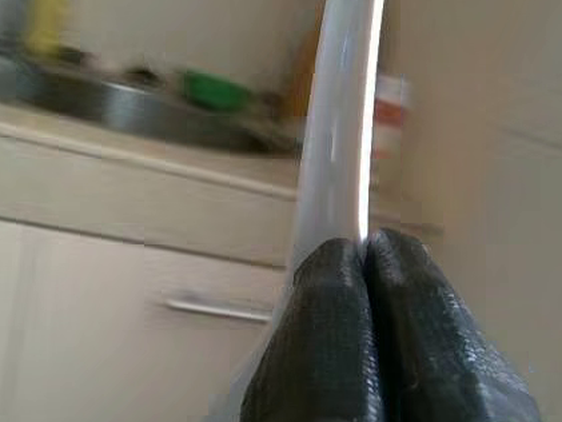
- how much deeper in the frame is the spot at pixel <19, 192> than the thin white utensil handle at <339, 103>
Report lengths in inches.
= 14.8
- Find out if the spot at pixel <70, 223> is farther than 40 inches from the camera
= No
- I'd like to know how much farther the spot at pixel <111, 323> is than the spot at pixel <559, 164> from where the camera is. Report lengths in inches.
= 4.5
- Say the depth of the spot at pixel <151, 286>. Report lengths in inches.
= 21.6
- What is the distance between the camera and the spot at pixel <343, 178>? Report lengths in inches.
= 4.2
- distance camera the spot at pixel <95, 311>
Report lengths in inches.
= 21.5
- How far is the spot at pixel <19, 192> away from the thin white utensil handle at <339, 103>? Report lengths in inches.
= 17.5
